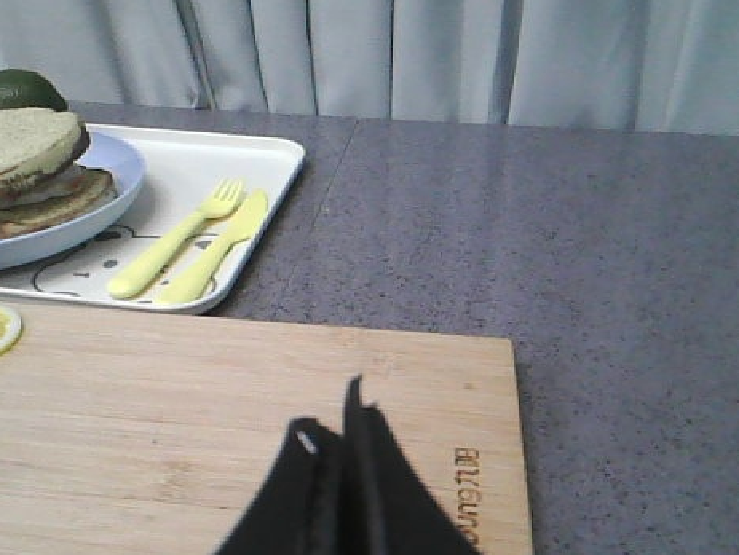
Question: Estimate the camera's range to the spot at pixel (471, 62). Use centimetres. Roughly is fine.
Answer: About 73 centimetres.

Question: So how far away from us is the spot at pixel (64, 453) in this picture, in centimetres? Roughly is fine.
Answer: About 33 centimetres.

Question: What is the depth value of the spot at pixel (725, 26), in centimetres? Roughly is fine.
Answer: About 67 centimetres.

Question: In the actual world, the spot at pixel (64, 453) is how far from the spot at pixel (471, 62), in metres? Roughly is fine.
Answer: About 0.53 metres.

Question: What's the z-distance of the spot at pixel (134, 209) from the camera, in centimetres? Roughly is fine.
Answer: About 57 centimetres.

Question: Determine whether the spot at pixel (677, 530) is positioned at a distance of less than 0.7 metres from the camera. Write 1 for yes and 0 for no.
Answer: 1

